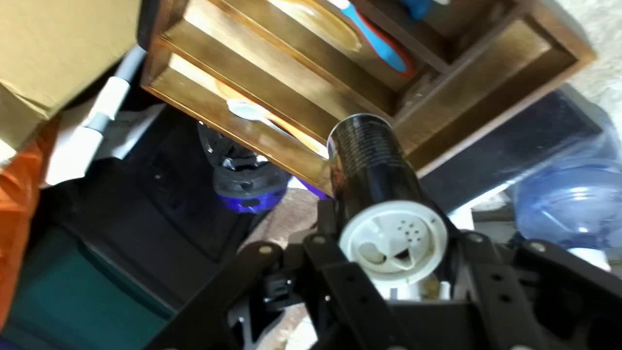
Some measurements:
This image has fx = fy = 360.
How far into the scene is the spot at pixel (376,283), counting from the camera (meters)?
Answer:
0.134
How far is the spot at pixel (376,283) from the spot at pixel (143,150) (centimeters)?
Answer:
59.0
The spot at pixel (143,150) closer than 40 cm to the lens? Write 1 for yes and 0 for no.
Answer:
0
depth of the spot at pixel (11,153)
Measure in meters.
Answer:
0.433
